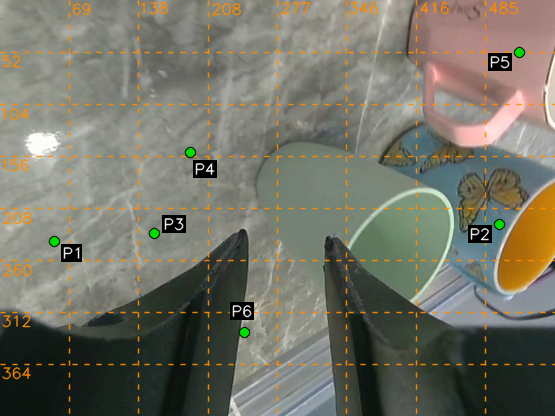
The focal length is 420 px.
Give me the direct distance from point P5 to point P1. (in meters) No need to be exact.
0.26 meters
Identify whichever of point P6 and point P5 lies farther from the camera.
Point P6
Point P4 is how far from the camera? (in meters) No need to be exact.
0.24 meters
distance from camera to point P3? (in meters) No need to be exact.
0.25 meters
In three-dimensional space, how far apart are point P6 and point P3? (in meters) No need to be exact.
0.12 meters
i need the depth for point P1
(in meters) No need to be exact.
0.23 meters
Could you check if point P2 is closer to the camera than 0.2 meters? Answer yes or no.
No
